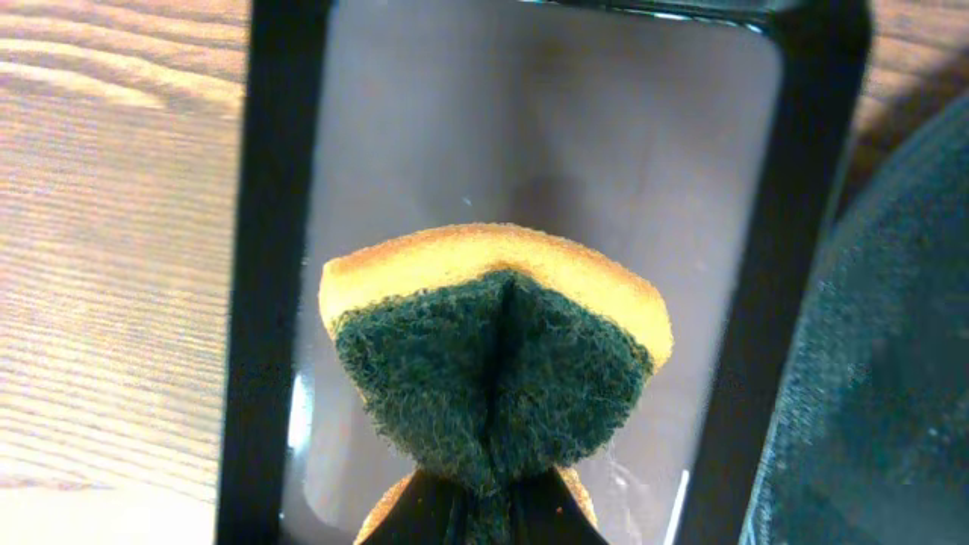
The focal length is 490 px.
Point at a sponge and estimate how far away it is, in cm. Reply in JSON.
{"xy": [503, 335], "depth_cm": 7.7}
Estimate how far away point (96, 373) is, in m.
0.226
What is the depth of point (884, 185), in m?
0.171
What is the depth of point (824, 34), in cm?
15.5
